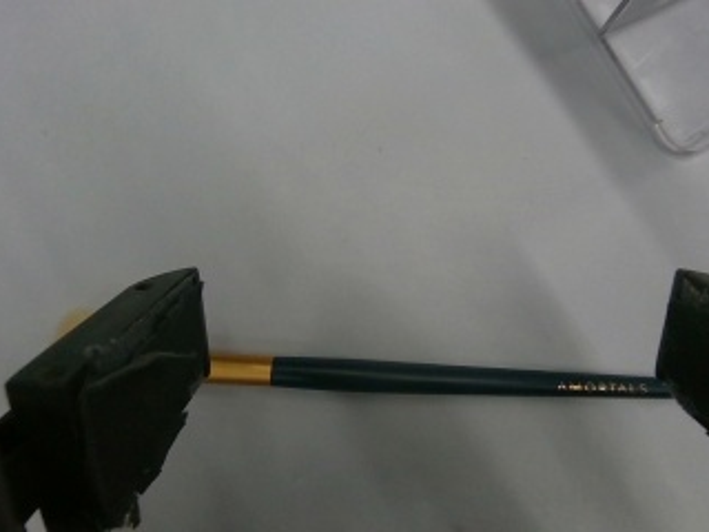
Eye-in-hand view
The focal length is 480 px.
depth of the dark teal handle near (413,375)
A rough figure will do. 12 cm
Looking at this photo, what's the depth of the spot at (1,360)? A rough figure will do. 13 cm
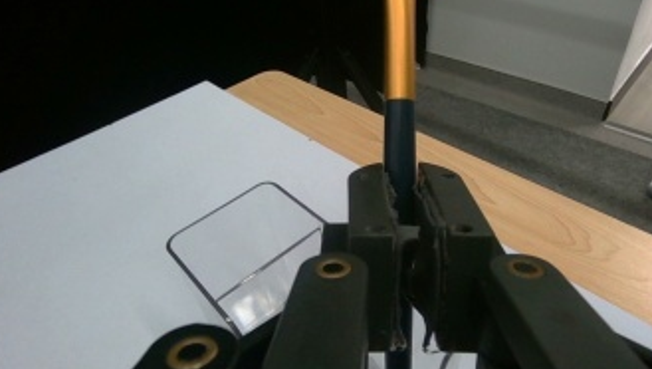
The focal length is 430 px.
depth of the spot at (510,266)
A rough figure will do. 7 cm
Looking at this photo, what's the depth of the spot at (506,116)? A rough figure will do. 155 cm
